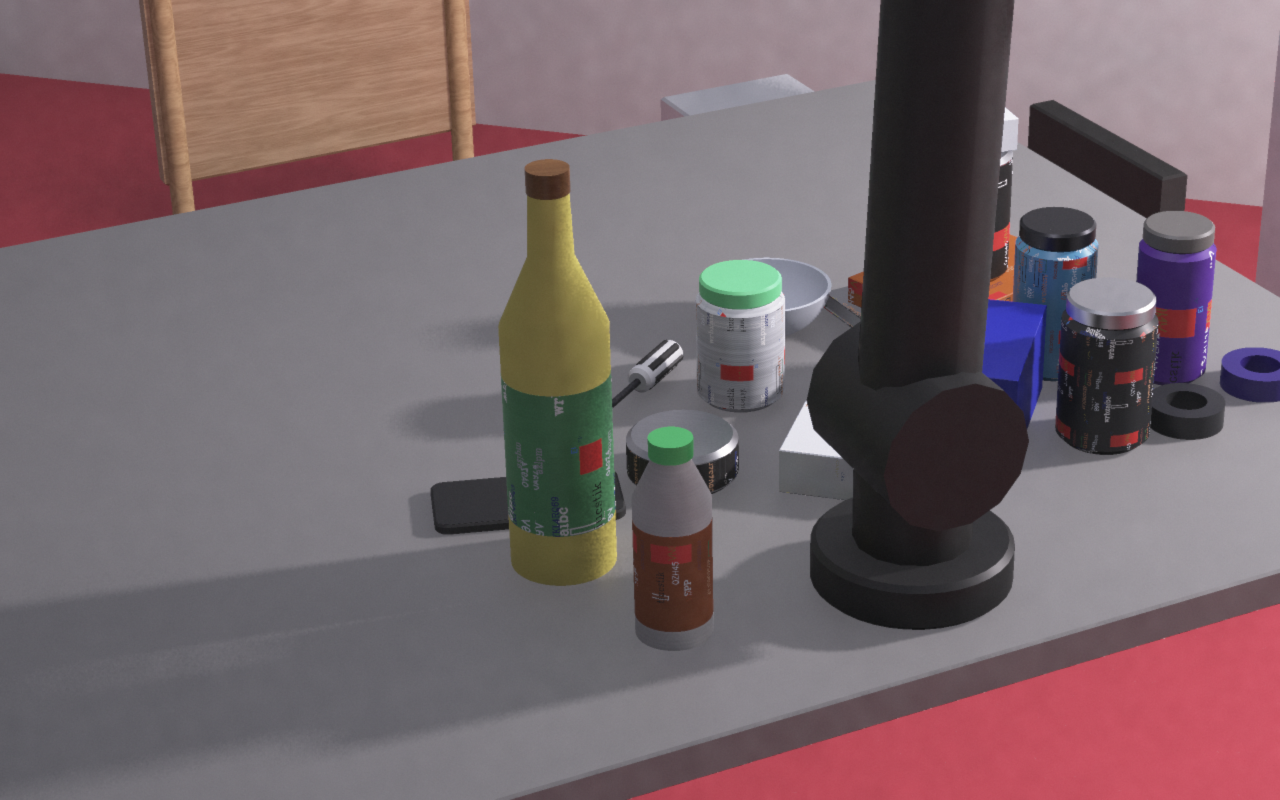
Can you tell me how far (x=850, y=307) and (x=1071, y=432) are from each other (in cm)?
27.8

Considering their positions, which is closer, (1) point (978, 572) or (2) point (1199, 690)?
(1) point (978, 572)

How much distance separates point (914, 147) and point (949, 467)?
0.725 feet

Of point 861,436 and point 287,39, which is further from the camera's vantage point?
point 287,39

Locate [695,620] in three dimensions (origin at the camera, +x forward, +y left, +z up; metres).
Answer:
(1.694, -0.037, -0.148)

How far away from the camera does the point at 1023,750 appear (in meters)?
2.98

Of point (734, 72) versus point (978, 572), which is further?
point (734, 72)

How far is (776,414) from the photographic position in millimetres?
2001

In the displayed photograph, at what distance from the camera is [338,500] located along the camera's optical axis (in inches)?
74.57

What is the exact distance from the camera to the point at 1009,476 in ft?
5.56

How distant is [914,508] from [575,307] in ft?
0.86

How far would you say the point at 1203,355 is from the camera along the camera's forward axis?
6.632ft

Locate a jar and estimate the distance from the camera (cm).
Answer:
(1106, 366), 188.8 cm

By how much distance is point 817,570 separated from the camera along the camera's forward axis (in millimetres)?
1747

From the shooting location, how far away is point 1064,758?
295.9cm

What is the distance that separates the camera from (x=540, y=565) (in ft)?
5.82

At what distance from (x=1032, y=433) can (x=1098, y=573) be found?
21.1cm

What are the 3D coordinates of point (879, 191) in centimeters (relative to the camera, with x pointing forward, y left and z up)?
(162.5, -15.4, 13.4)
